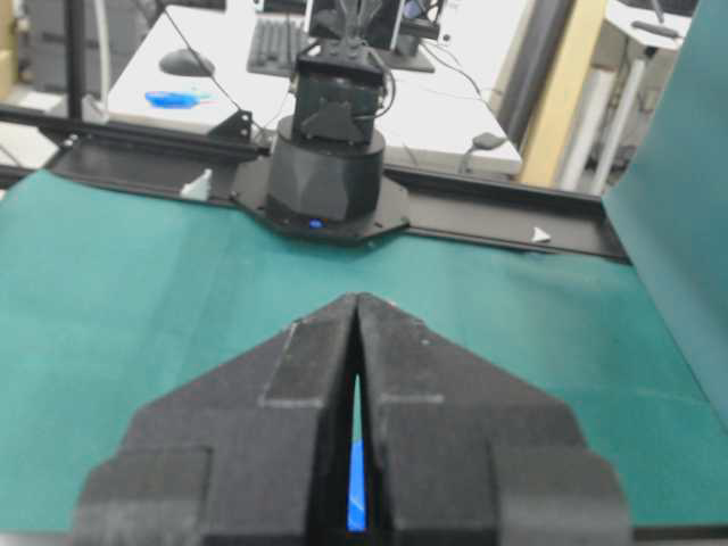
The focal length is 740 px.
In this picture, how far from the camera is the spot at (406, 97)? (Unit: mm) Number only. 1323
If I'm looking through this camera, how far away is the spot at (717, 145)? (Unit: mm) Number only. 610
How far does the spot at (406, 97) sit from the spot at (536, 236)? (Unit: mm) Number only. 538
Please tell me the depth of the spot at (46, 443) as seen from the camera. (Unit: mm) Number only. 485
